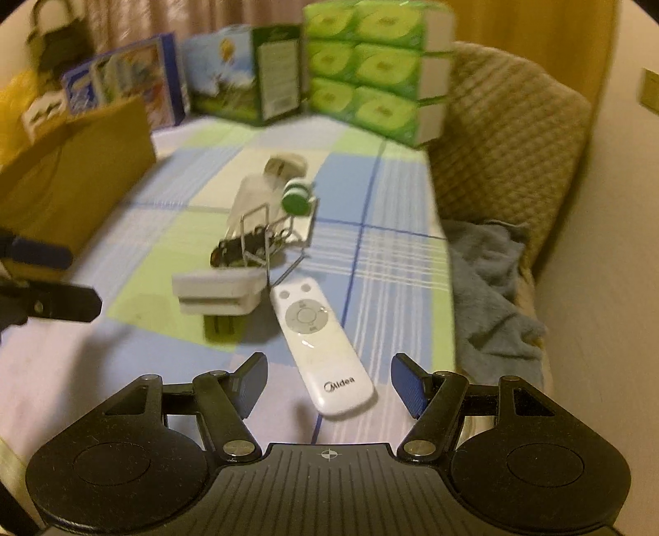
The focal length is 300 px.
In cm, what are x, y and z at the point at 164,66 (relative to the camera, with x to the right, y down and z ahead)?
(-33.4, -44.8, 44.6)

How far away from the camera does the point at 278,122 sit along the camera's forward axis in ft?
1.77

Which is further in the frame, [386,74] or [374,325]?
[386,74]

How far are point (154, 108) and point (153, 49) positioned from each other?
0.14 m

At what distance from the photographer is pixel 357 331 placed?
239 millimetres

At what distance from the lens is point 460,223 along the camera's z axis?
2.155 feet

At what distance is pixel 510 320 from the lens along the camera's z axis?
0.54 meters

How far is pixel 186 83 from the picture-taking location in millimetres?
551

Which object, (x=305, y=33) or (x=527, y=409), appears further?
(x=305, y=33)

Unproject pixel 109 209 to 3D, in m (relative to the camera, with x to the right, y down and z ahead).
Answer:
(-0.317, -0.110, 0.356)

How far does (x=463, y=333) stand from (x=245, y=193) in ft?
1.43

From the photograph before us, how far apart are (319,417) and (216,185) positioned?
33.0 centimetres

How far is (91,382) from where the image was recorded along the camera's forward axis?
0.20 m

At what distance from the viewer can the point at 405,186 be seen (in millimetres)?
384

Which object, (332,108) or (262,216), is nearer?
(262,216)

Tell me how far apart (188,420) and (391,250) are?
0.769 ft

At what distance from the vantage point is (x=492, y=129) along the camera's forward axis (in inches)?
21.06
